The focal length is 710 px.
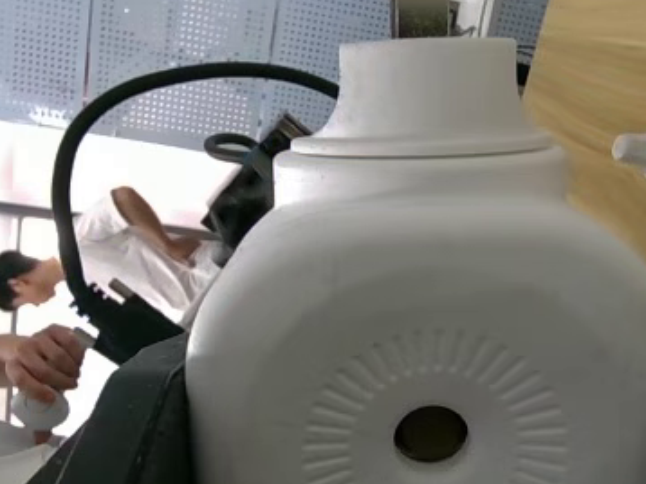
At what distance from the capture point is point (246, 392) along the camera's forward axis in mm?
75

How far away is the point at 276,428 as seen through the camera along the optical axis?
3.01 inches

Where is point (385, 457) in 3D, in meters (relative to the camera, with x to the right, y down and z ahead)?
(0.007, 0.024, 0.078)

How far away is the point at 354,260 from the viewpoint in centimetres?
7.2

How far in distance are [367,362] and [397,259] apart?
0.012 m

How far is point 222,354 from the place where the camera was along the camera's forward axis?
75mm

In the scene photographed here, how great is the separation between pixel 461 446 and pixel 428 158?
0.033m

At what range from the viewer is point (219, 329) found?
75 millimetres

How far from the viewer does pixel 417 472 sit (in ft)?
0.260

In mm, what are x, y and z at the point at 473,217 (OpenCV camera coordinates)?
(16, -2, 73)

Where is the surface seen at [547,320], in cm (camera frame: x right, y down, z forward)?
(2.3, 0.8, 7.3)

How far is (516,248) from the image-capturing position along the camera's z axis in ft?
0.236

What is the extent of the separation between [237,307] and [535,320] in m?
0.031

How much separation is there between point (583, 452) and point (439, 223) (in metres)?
0.030

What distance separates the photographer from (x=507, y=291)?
2.84 inches

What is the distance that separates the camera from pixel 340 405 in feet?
0.250

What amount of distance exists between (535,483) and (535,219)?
30 millimetres
